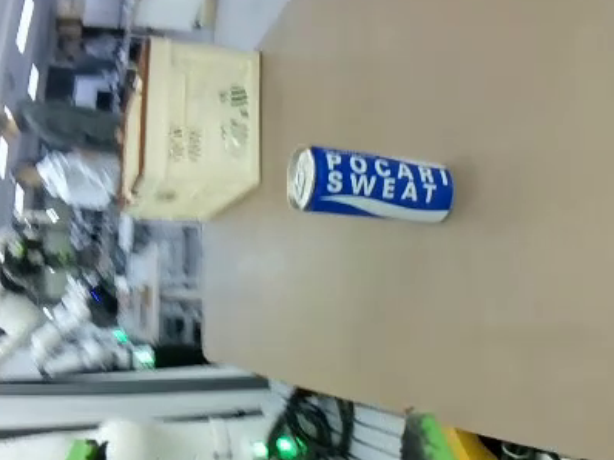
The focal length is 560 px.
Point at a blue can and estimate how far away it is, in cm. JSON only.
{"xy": [329, 181], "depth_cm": 40.5}
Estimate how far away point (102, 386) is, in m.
1.715
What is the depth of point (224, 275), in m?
1.117
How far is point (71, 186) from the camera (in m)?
3.971
